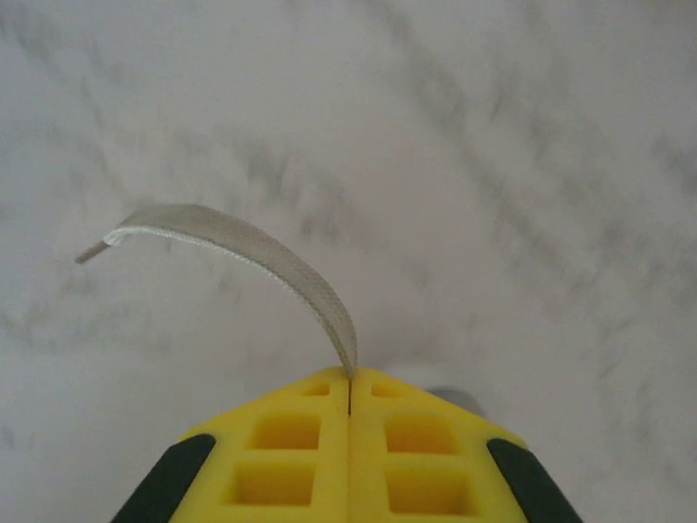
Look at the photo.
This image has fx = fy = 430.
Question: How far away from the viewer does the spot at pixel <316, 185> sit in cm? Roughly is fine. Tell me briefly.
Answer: Maybe 22 cm.

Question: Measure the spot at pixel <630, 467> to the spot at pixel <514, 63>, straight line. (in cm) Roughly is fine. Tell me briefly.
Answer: Roughly 27 cm in a straight line.

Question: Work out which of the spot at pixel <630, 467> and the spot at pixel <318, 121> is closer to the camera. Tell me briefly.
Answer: The spot at pixel <318, 121> is in front.

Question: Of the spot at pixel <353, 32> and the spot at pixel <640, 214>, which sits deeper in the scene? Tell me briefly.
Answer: The spot at pixel <640, 214> sits farther back.

